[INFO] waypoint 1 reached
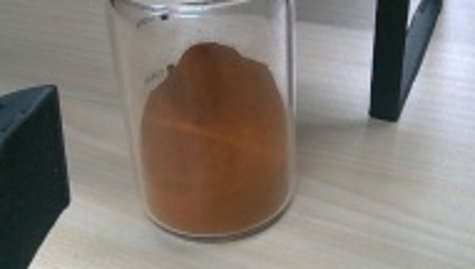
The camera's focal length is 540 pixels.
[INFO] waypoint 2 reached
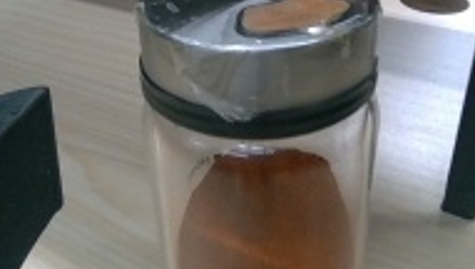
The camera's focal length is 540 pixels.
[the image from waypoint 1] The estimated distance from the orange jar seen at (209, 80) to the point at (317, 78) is 6.2 inches.
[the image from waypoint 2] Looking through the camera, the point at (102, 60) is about 14.7 inches away.
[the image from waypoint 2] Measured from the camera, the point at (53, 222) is 9.9 inches away.
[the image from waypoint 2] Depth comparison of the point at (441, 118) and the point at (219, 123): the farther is the point at (441, 118).
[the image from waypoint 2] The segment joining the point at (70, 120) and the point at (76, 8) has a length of 6.6 inches.
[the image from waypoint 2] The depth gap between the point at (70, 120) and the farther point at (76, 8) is 5.2 inches.
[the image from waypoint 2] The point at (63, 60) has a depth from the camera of 14.7 inches.
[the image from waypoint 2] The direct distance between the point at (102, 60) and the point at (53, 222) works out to 6.0 inches.
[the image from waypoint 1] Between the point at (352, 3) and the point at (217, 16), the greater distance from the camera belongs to the point at (352, 3).
